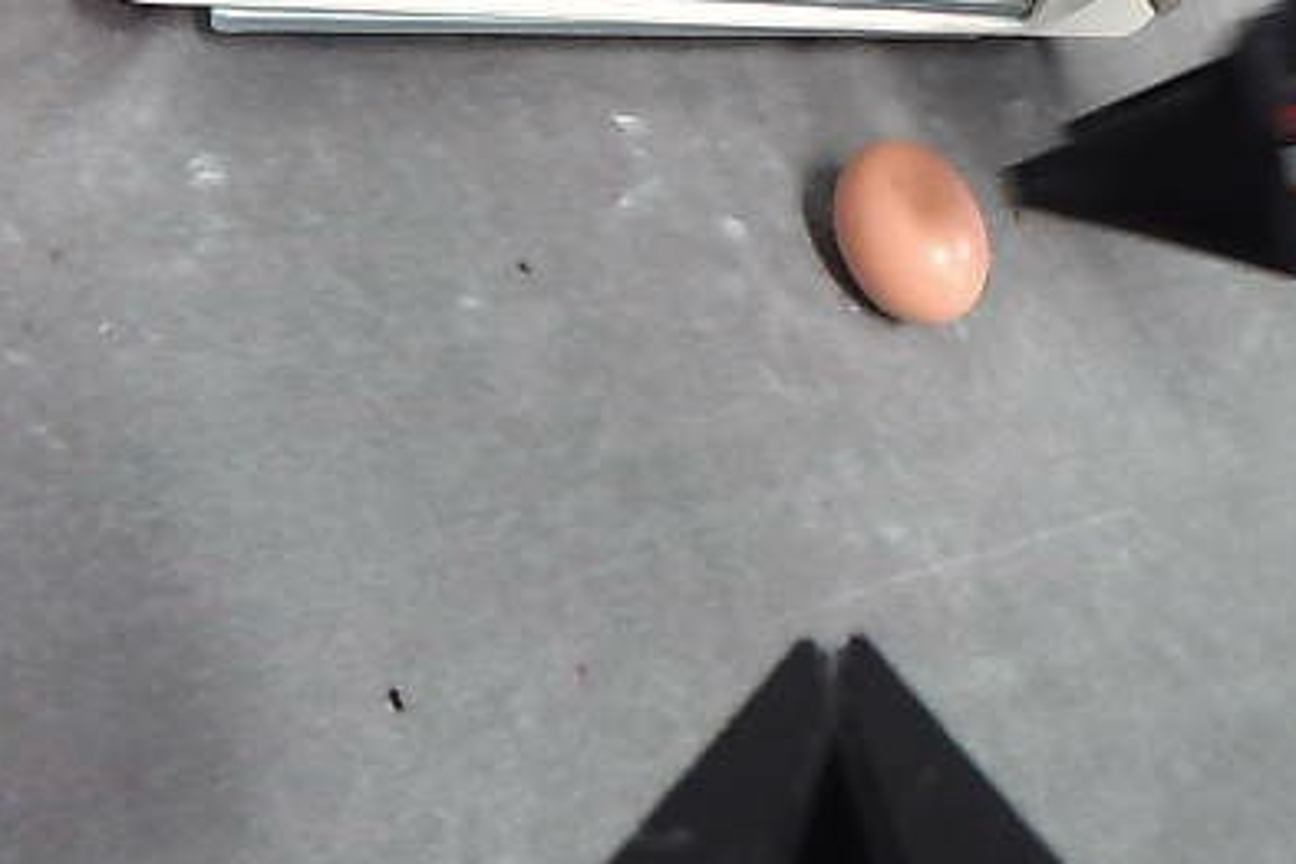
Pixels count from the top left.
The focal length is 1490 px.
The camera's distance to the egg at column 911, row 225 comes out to 17.9 inches.
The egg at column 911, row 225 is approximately 1.9 inches in width.
